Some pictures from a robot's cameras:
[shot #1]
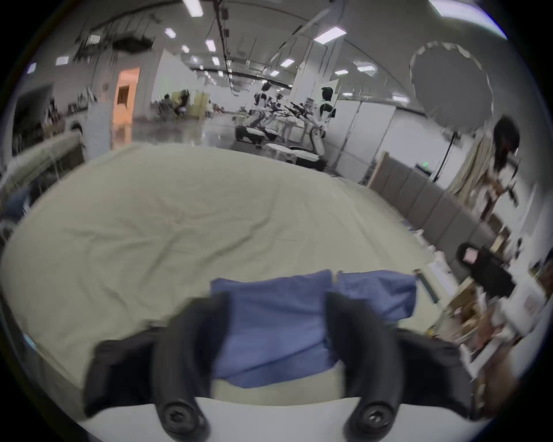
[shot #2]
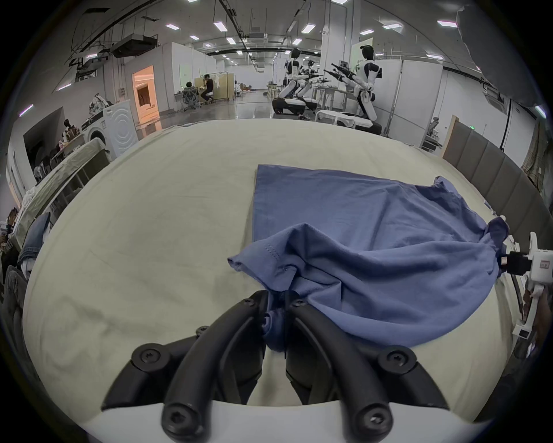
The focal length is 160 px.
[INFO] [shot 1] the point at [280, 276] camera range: 0.303 metres
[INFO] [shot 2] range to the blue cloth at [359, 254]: 0.134 metres
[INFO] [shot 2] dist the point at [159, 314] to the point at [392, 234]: 0.286 metres
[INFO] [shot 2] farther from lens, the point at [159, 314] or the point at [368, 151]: The point at [368, 151]
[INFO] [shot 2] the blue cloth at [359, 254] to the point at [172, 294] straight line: 0.184 metres
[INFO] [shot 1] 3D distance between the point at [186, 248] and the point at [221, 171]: 0.438 metres
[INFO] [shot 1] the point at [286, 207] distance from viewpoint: 0.533 metres
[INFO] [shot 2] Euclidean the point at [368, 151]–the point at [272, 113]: 3.796 metres
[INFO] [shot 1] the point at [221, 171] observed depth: 0.630 metres
